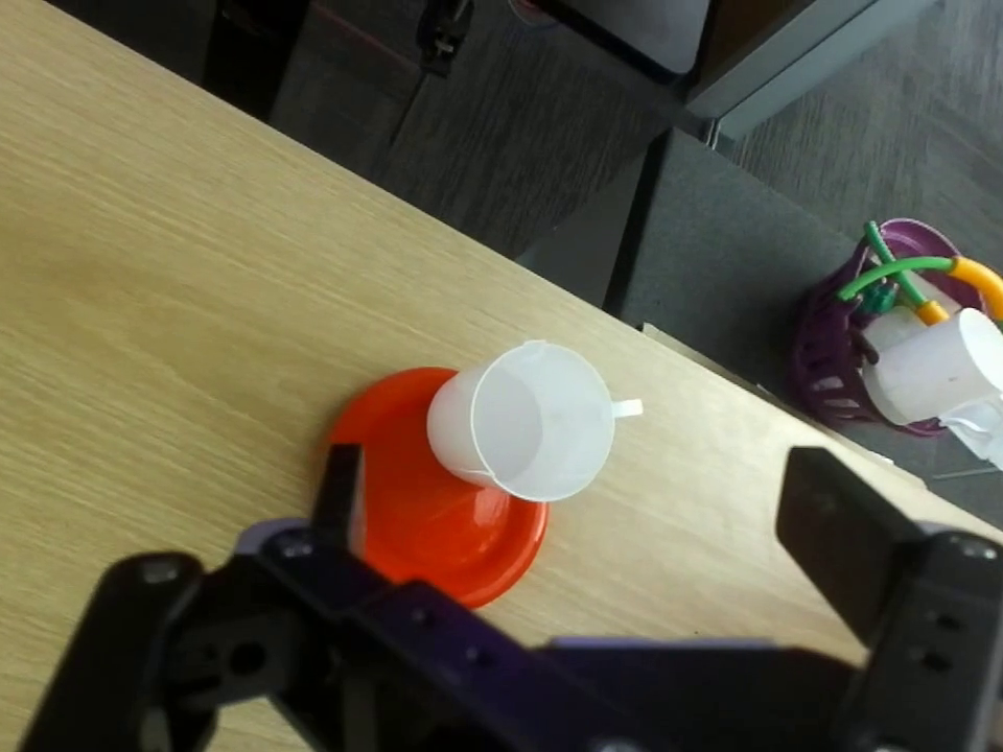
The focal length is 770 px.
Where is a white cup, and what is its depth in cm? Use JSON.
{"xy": [952, 367], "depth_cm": 62.0}
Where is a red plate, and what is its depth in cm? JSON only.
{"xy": [456, 534], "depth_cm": 41.8}
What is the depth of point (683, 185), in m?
0.790
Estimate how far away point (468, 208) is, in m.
1.463
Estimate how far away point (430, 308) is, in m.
0.457
